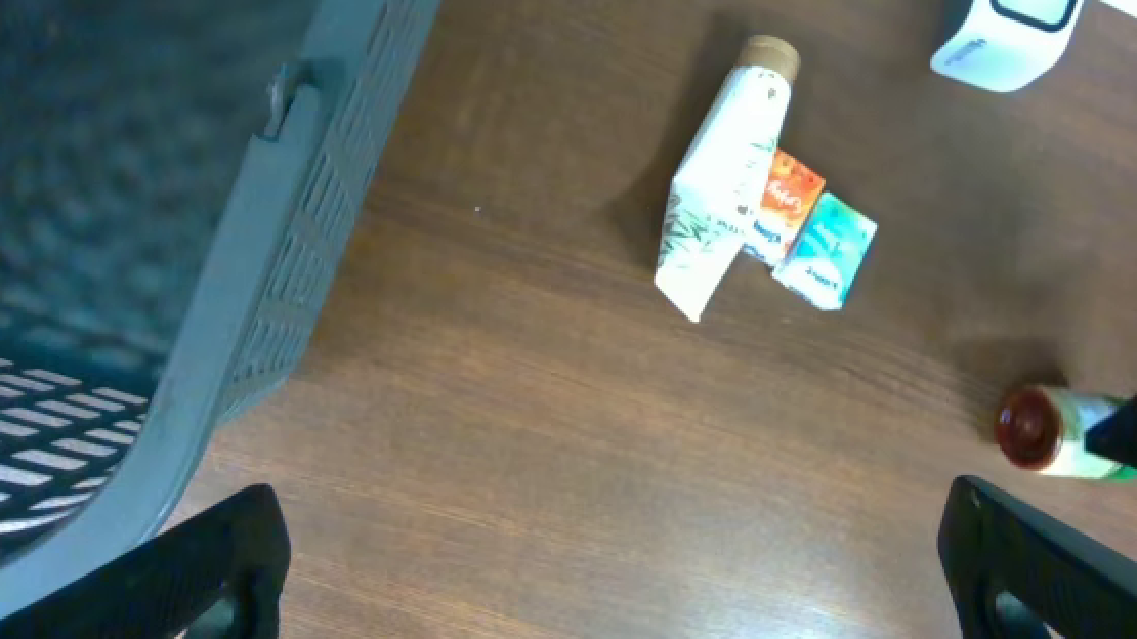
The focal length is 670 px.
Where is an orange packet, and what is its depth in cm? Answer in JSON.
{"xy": [791, 193], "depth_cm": 49.4}
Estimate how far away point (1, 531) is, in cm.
21.5
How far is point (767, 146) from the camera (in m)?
0.481
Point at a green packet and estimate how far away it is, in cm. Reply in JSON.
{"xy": [818, 269], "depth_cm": 48.8}
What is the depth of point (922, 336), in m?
0.532
